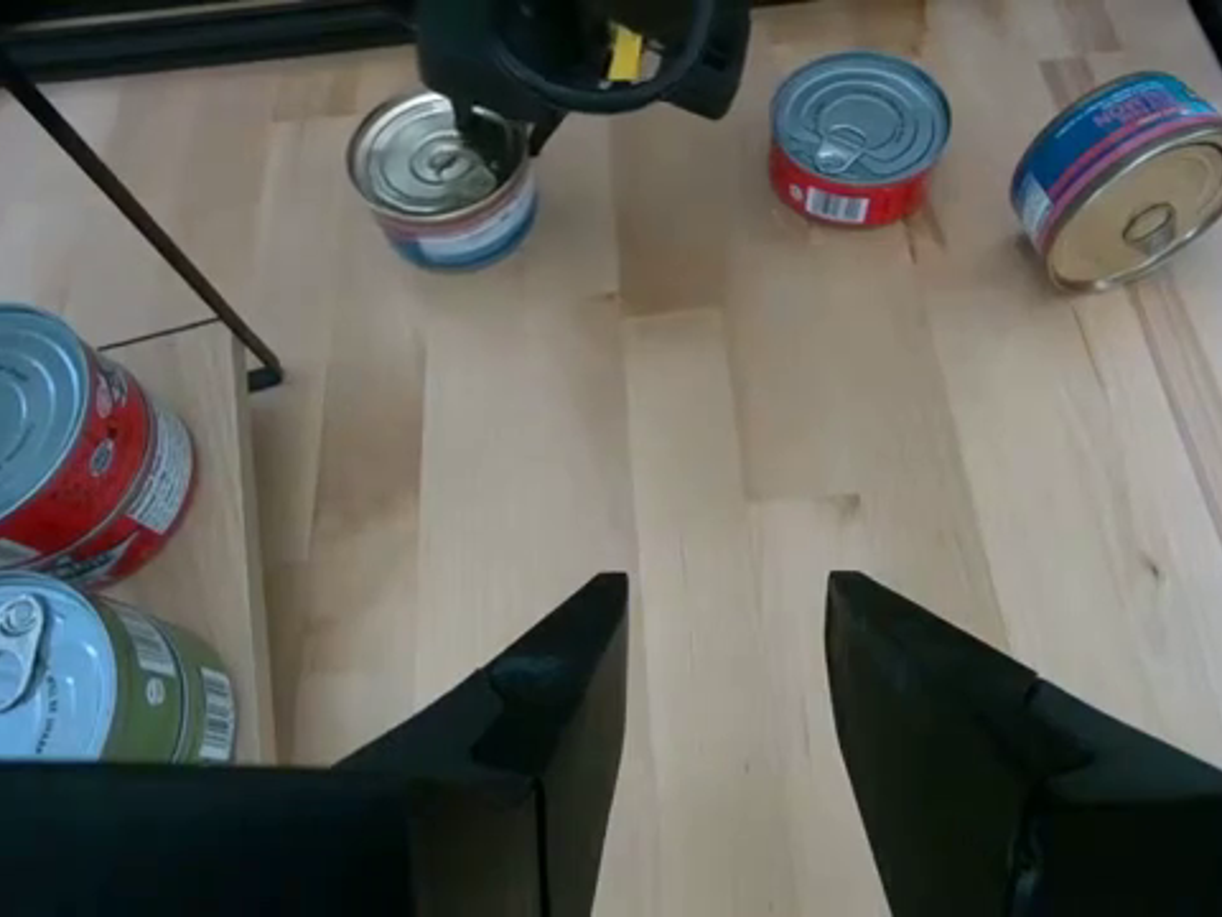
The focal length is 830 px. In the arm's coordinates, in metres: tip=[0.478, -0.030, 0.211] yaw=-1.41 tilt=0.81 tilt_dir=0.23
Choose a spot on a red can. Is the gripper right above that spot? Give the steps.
Red can: at (11, 472)
Spot straight below the gripper: (726, 775)
Gap right in the picture ≈ -0.219 m
Gap up in the picture ≈ 0.079 m
Picture right, in the arm's axes = (cos(yaw), sin(yaw)) = (cos(-1.41), sin(-1.41)) = (0.160, -0.987)
Picture up, in the arm's axes = (-sin(yaw), cos(yaw)) = (0.987, 0.160)
Move = gap right · picture right + gap up · picture up = -0.219 · (0.160, -0.987) + 0.079 · (0.987, 0.160) = (0.043, 0.229) m
New position = tip + move = (0.478, -0.030) + (0.043, 0.229) = (0.521, 0.199) m
Length of the move = √(0.043² + 0.229²) = 0.233 m
Lined up (within 0.02 m)? 0.233 ≥ 0.02, so no
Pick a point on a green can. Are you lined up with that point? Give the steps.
Green can: at (24, 673)
Spot straight below the gripper: (726, 775)
Gap right in the picture ≈ -0.194 m
Gap up in the picture ≈ 0.016 m
Picture right, in the arm's axes = (cos(yaw), sin(yaw)) = (cos(-1.41), sin(-1.41)) = (0.160, -0.987)
Picture up, in the arm's axes = (-sin(yaw), cos(yaw)) = (0.987, 0.160)
Move = gap right · picture right + gap up · picture up = -0.194 · (0.160, -0.987) + 0.016 · (0.987, 0.160) = (-0.015, 0.194) m
New position = tip + move = (0.478, -0.030) + (-0.015, 0.194) = (0.463, 0.164) m
Length of the move = √((-0.015)² + 0.194²) = 0.195 m
Lined up (within 0.02 m)? 0.195 ≥ 0.02, so no
